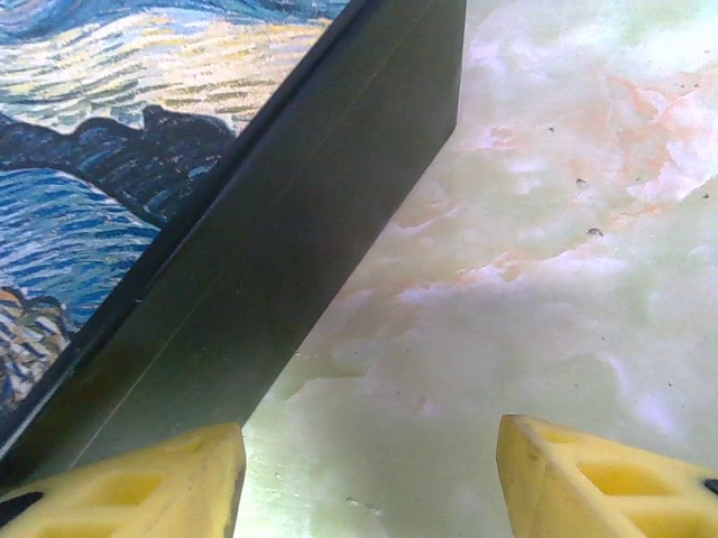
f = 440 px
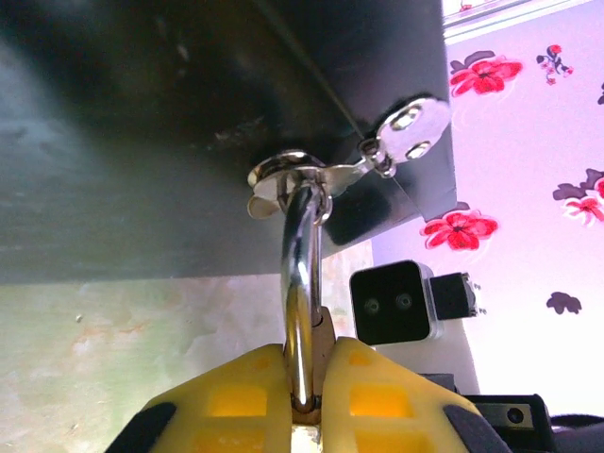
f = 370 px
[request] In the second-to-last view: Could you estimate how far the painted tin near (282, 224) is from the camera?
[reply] 99 mm.
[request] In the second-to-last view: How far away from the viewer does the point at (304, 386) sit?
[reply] 143 mm.
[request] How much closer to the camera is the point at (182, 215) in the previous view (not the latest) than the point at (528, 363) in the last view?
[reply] 469 mm.
